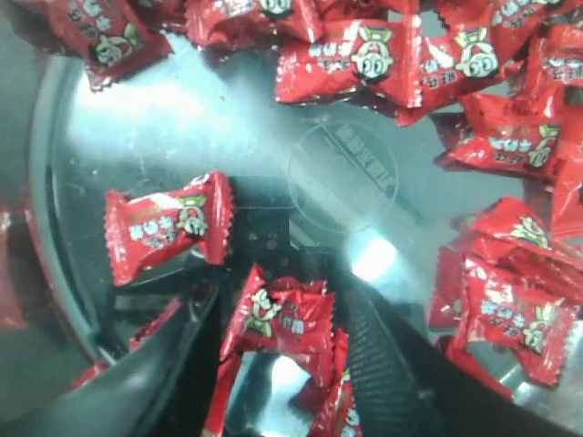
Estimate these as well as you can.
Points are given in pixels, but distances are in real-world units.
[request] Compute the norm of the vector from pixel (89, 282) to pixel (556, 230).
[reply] 5.9 inches
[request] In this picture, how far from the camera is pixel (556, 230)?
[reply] 5.6 inches
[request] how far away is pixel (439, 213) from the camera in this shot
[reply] 6.1 inches
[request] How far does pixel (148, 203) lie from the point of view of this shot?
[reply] 5.3 inches
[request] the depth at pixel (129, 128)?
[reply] 5.8 inches
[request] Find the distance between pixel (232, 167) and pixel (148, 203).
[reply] 1.2 inches
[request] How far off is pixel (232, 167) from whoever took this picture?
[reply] 5.9 inches
